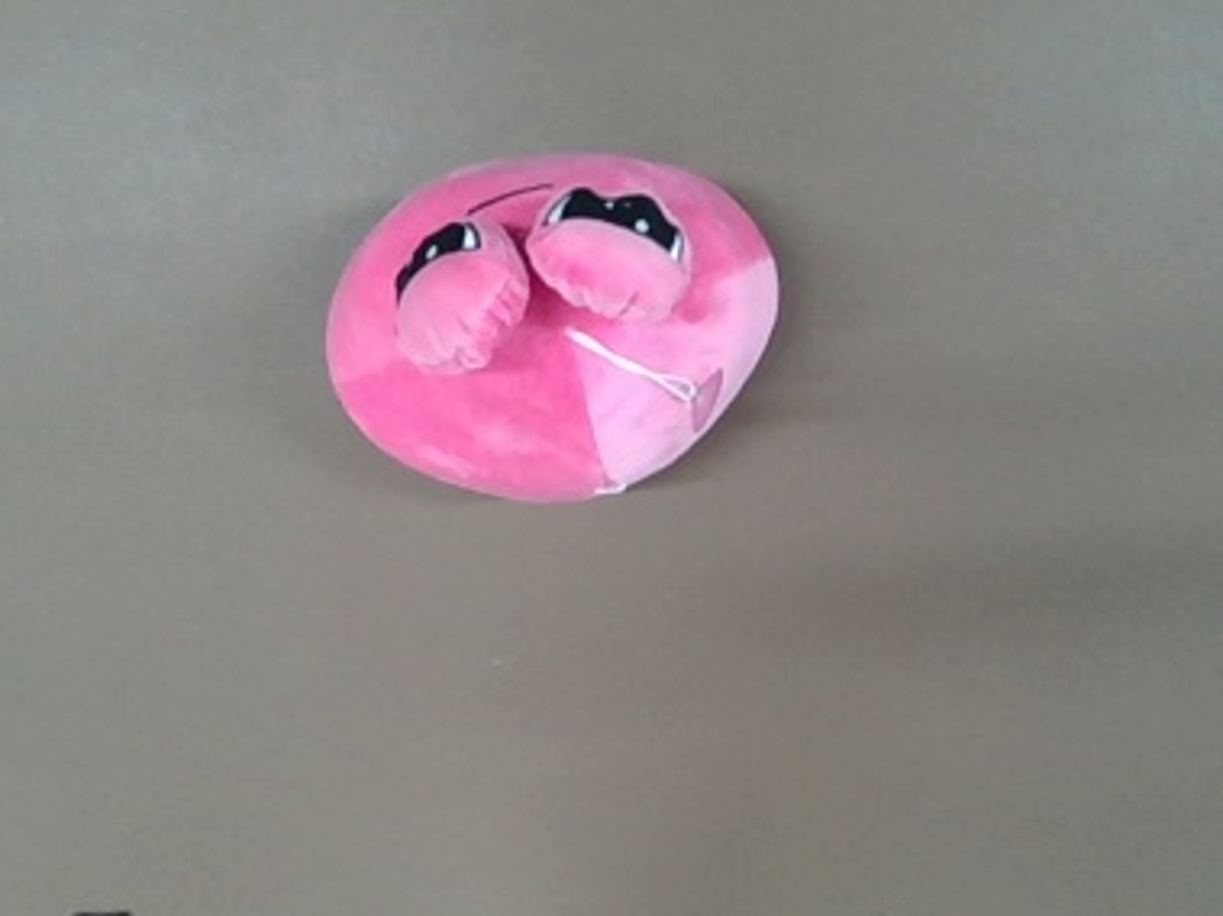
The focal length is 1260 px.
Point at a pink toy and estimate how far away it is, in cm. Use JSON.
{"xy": [553, 330], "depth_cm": 46.7}
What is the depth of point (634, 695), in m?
0.648
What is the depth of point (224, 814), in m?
0.671
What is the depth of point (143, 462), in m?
0.630
